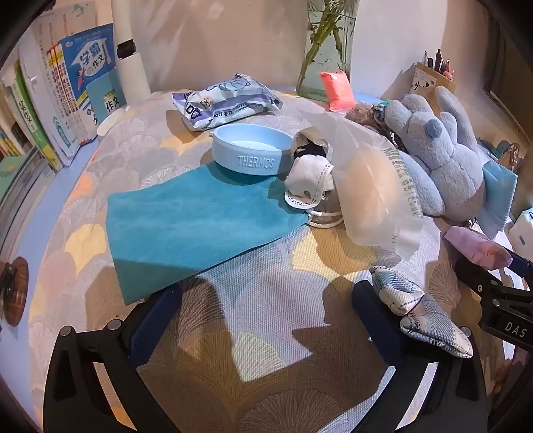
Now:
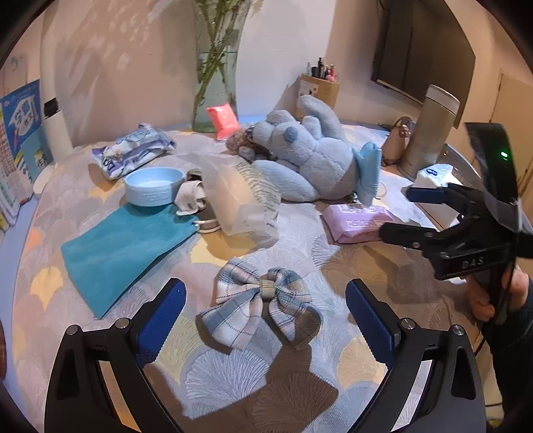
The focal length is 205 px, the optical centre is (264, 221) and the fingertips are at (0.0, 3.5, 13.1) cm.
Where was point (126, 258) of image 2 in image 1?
[197, 236]
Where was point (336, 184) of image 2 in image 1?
[466, 204]
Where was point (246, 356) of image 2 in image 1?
[328, 403]
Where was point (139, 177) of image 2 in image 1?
[234, 133]
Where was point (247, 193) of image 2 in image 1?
[399, 195]
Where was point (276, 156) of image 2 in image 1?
[408, 149]
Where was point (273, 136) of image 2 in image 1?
[410, 124]
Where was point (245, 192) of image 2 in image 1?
[396, 192]
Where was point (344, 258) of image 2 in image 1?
[454, 299]
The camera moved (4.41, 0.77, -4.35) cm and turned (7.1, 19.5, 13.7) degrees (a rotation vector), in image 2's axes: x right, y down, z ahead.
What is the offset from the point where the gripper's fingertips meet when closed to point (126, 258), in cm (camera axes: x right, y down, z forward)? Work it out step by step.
Match in image 1: (197, 236)
Lens distortion: too large to triangulate
Estimated depth ≈ 13.4 cm
Right of the camera ≈ -11.0 cm
Down from the camera ≈ 2.9 cm
Offset = (right, down, depth) − fingertips = (-11.0, 2.9, 13.4) − (0.0, 3.5, 13.1) = (-11.0, -0.6, 0.3) cm
If I closed now, would that point be between the fingertips? no
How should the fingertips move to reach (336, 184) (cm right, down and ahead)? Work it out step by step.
Match in image 1: (466, 204)
Lens distortion: too large to triangulate
Estimated depth ≈ 20.7 cm
Right of the camera ≈ 7.7 cm
Down from the camera ≈ -4.1 cm
Offset = (right, down, depth) − fingertips = (7.7, -4.1, 20.7) − (0.0, 3.5, 13.1) = (7.7, -7.6, 7.6) cm
If I closed now, would that point be between the fingertips? no
